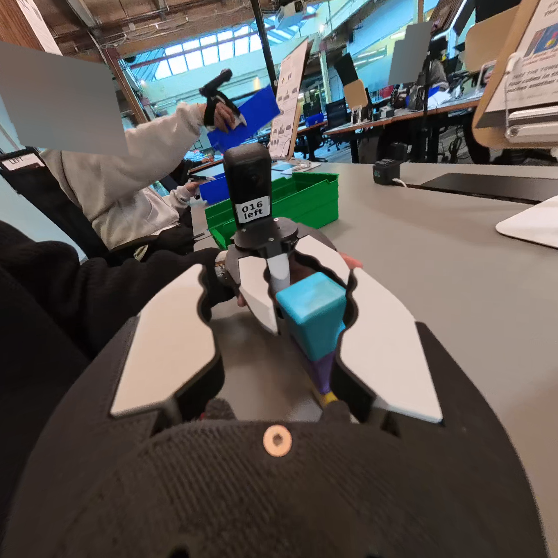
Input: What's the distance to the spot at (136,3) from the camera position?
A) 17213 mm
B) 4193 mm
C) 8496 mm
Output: B
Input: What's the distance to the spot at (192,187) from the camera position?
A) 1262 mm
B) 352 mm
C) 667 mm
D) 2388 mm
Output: A
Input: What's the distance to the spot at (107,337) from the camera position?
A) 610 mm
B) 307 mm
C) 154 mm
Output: B
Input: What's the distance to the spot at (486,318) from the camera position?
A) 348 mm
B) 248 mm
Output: B
